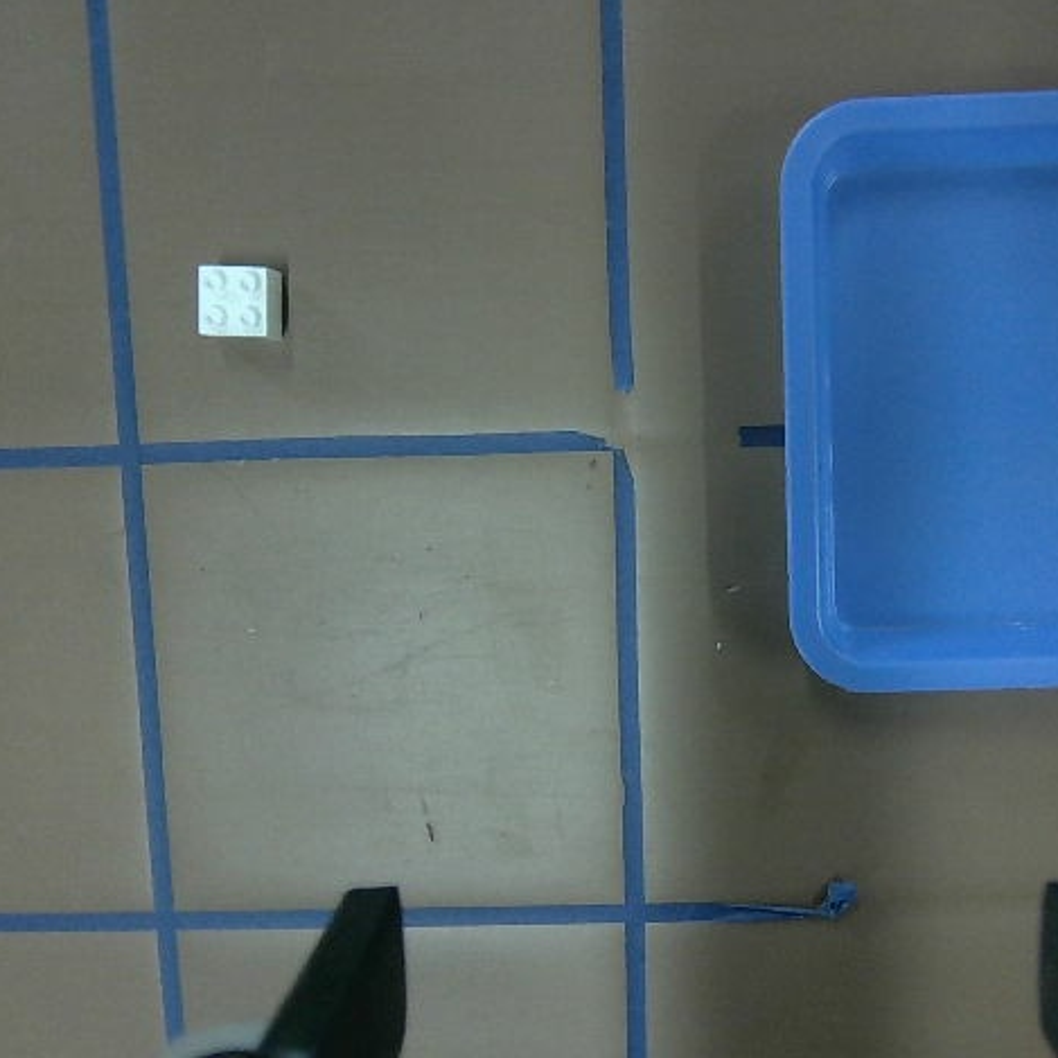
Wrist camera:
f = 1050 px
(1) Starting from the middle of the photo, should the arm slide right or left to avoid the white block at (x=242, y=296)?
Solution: right
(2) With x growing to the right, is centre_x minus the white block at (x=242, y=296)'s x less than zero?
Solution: no
